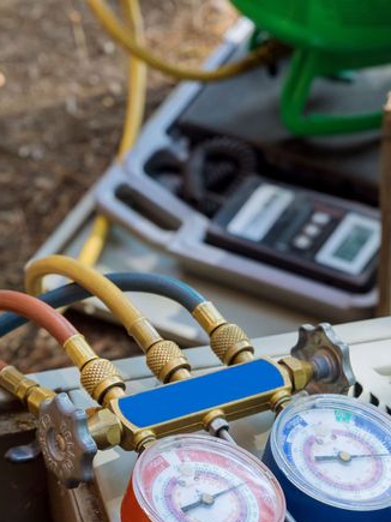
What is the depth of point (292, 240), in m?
1.504
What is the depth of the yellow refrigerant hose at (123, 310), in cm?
88.2
